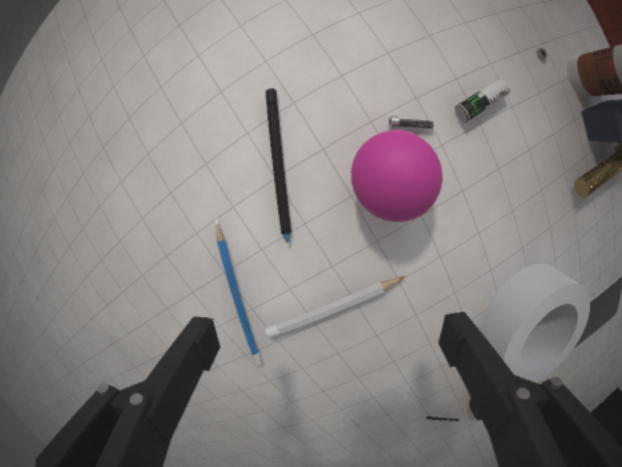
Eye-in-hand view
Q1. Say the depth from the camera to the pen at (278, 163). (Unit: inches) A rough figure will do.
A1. Close to 7 inches.

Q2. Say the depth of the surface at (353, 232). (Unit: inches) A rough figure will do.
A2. Close to 8 inches.

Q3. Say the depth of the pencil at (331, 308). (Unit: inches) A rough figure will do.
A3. Close to 8 inches.

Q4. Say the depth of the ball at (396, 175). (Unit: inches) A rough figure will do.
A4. Close to 5 inches.

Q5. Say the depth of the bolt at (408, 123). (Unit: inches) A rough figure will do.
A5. Close to 7 inches.

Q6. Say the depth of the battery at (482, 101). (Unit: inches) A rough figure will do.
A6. Close to 6 inches.

